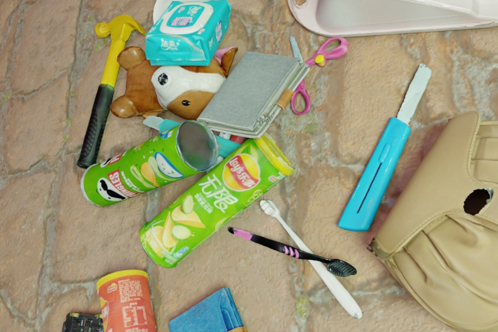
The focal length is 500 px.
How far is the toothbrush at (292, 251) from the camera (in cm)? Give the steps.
Edge pixels: (233, 227), (352, 275)
Actual size across the view ~ 15.2 cm
Size in pixels = sqrt((352 - 233)**2 + (275 - 227)**2) = 128 px
Depth = focal length * actual size / size in pixels = 500 * 15.2 / 128 = 59.4 cm
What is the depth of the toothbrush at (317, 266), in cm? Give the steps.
Edge pixels: (262, 200), (361, 318)
Actual size across the view ~ 18.0 cm
Size in pixels = sqrt((361 - 262)**2 + (318 - 200)**2) = 154 px
Depth = focal length * actual size / size in pixels = 500 * 18.0 / 154 = 58.4 cm
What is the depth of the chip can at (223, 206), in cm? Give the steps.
Edge pixels: (147, 253), (280, 148)
Actual size across the view ~ 22.1 cm
Size in pixels = sqrt((280 - 147)**2 + (253 - 148)**2) = 169 px
Depth = focal length * actual size / size in pixels = 500 * 22.1 / 169 = 65.4 cm
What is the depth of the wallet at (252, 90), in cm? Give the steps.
Edge pixels: (285, 55), (229, 133)
Actual size across the view ~ 12.5 cm
Size in pixels = sqrt((285 - 229)**2 + (133 - 55)**2) = 96 px
Depth = focal length * actual size / size in pixels = 500 * 12.5 / 96 = 65.1 cm
